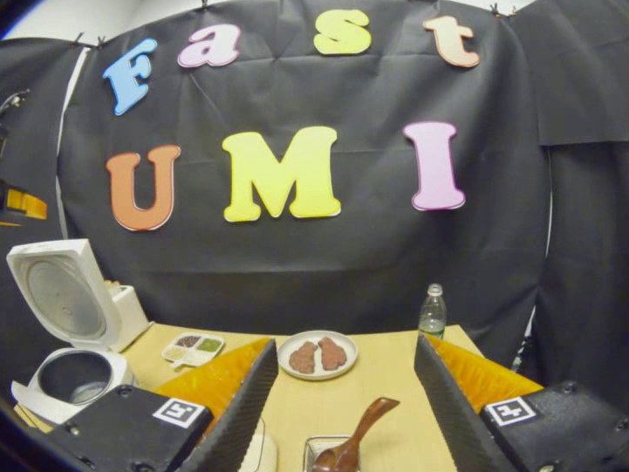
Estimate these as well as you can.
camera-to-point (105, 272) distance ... 87.7 centimeters
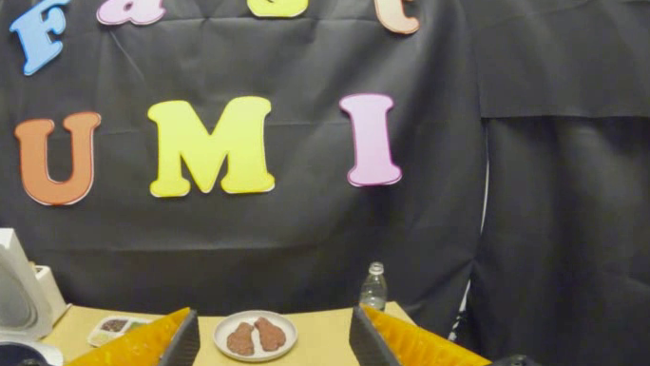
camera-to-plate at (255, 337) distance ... 63.9 centimeters
